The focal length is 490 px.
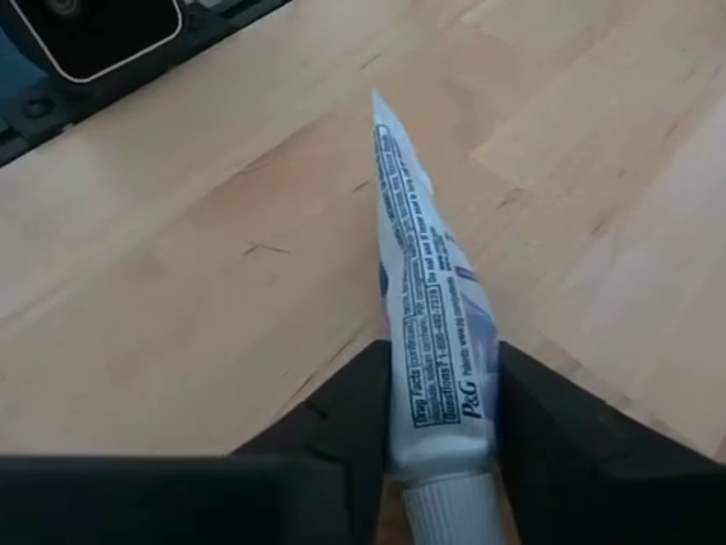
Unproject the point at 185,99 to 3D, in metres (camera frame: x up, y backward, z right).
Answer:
(0.053, -0.154, -0.054)

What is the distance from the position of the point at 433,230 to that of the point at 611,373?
0.05m

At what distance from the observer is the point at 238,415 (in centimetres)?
10.4

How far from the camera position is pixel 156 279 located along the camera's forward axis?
0.401 feet

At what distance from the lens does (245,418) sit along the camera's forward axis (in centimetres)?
10.3

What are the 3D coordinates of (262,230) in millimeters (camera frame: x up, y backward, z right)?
(10, -127, -25)

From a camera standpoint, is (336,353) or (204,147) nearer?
(336,353)

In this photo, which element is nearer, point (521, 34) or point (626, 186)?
point (626, 186)

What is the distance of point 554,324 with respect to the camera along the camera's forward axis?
10.7 cm

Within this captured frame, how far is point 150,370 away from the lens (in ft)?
0.36

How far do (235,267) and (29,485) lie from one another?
89mm

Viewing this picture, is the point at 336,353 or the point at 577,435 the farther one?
the point at 336,353

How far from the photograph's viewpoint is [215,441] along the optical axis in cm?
10.1

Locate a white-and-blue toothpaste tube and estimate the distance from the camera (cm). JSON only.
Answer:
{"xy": [428, 288], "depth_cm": 9.4}

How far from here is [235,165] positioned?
139 millimetres

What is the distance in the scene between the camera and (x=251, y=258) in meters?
0.12

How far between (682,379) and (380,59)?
0.12 m

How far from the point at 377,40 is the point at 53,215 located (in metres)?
0.11
